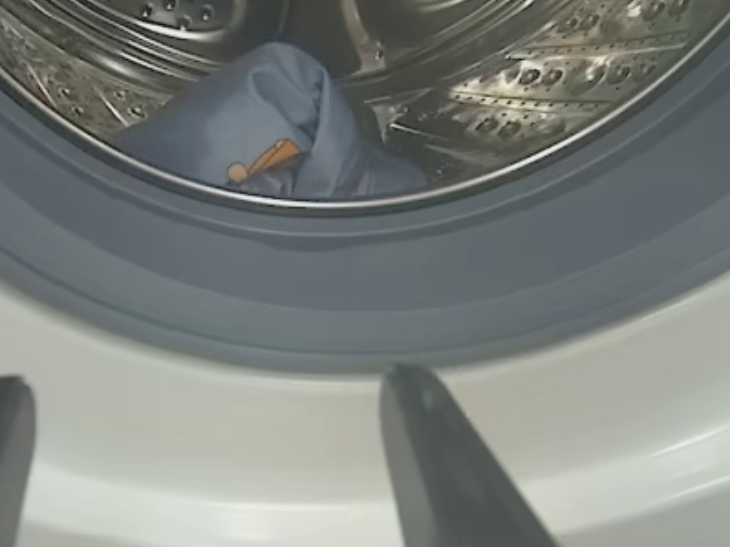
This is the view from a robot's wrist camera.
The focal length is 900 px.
Compute the depth of point 114,163 in camera coordinates.
Answer: 0.300 m
Quick one: depth of the grey gasket at 344,286?
Answer: 0.291 m
How much distance separates the camera from point 158,46?
Answer: 0.536 m
From where this photo was taken, how far away is point 535,313?
Answer: 0.287 m
Along the viewing direction, how far away is point 683,101?
Answer: 0.293 m
Guess how far point 198,172 is from the lens.
Answer: 0.367 m
Range to point 253,289?
Answer: 0.279 m
